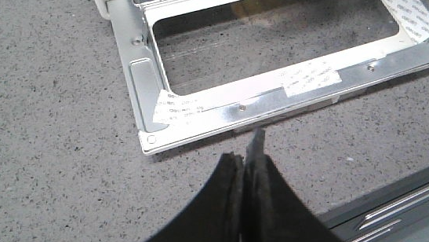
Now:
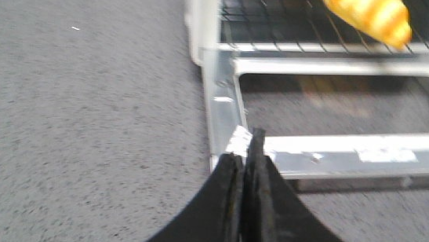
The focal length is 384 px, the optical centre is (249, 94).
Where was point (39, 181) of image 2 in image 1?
out of view
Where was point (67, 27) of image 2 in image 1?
out of view
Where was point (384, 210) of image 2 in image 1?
[318, 131]
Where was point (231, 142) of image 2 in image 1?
[157, 111]
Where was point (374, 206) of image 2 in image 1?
[308, 130]
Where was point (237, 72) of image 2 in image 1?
[150, 23]
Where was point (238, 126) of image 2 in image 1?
[161, 91]
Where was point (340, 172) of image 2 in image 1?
[268, 113]
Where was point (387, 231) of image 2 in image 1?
[320, 152]
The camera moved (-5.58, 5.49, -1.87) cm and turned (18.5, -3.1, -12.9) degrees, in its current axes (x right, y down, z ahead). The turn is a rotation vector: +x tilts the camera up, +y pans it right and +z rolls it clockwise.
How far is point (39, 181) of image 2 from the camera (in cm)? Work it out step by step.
Match in image 1: out of view, so can't triangulate
Estimated depth ≈ 30.6 cm
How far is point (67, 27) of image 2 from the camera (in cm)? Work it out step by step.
Match in image 1: out of view, so can't triangulate
Estimated depth ≈ 48.0 cm
